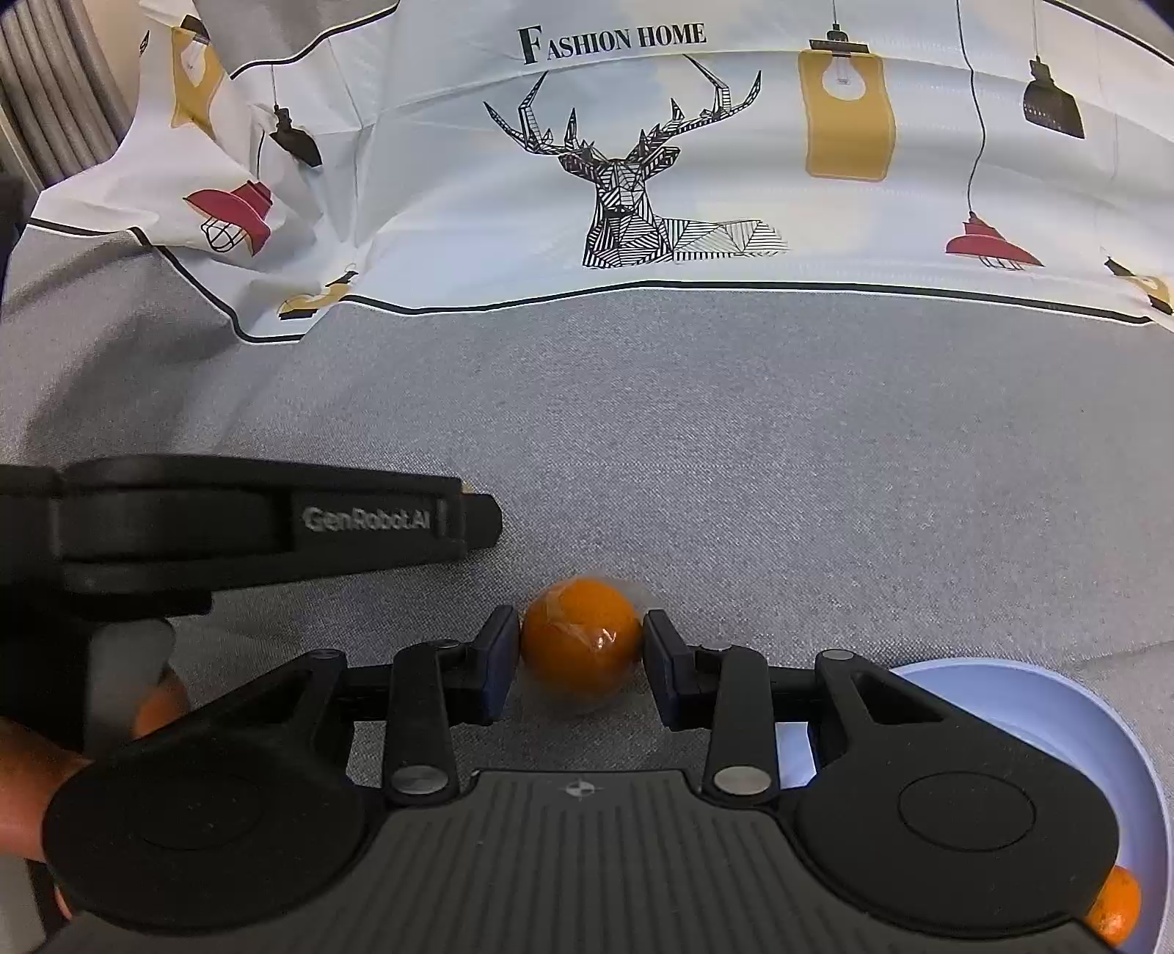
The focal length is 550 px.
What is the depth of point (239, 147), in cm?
26.3
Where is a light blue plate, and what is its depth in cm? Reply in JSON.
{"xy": [1033, 704], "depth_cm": 11.9}
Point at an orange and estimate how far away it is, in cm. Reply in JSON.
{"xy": [580, 630], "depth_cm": 13.6}
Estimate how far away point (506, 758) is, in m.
0.163
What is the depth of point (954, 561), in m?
0.170
